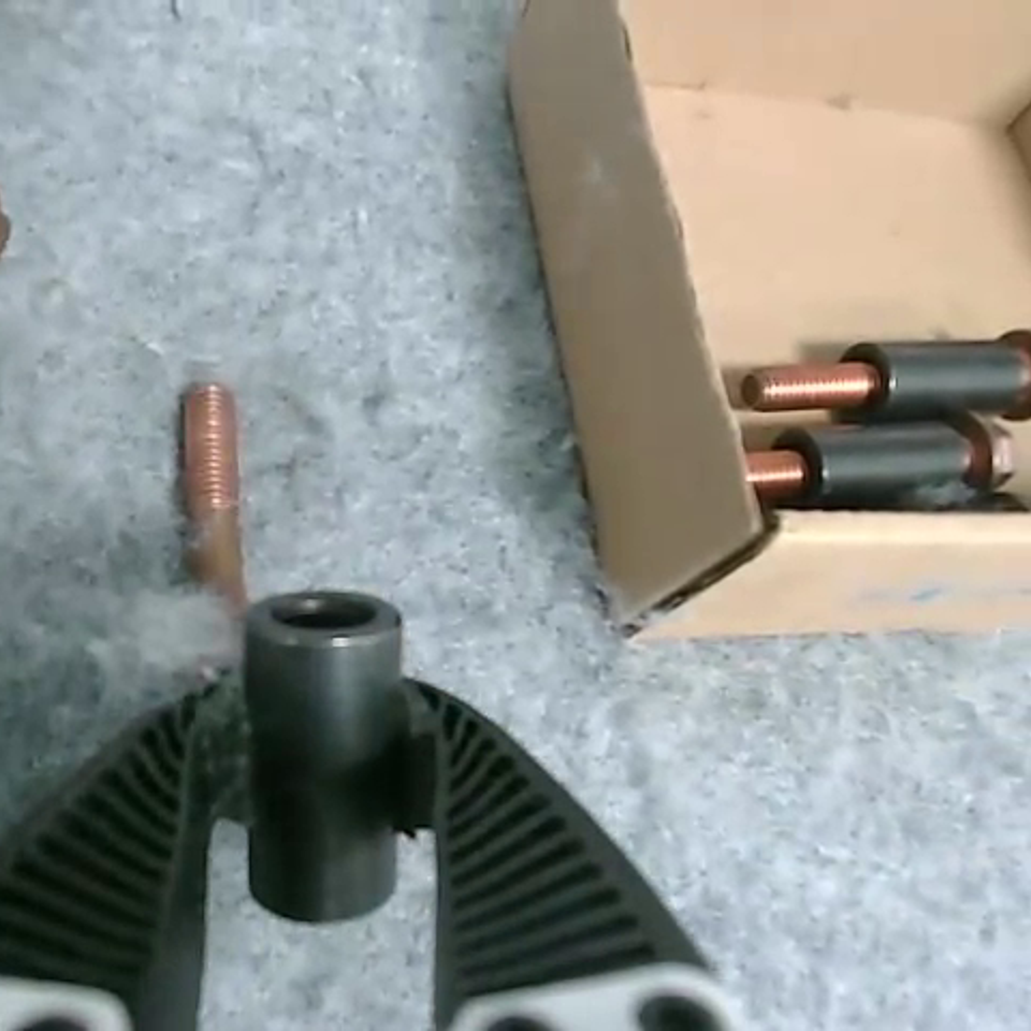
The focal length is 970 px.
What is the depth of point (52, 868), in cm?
8.8
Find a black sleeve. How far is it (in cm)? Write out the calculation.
Location: (323, 761)
Endpoints: (325, 591), (333, 922)
Size in the image = √((333 - 325)² + (922 - 591)²) = 331 px
True size ≈ 4.0 cm
Depth = focal length · true size / size in the image = 970 · 4.0 / 331 = 11.7 cm
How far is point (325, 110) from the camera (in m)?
0.22
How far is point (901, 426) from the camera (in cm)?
19.5
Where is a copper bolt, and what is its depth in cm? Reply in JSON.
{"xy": [211, 505], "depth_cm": 16.9}
